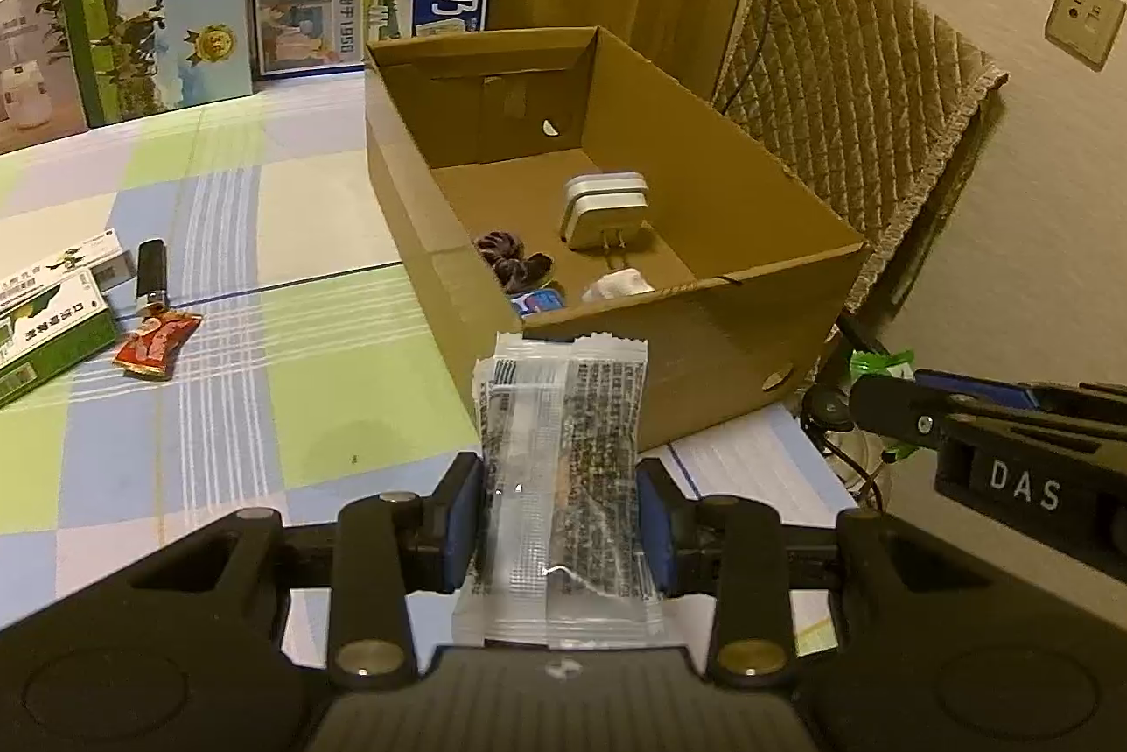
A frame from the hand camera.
If a crop box centered on the red sachet located at (157, 345) were slid until it was centered on the white charger, would it slide left or right?
right
Could the gripper sweep through the whole left half of the photo and hit the red sachet located at (157, 345)?
yes
Does the right side of the frame lie nearer to the quilted cover located at (849, 123) than the left side does?
yes
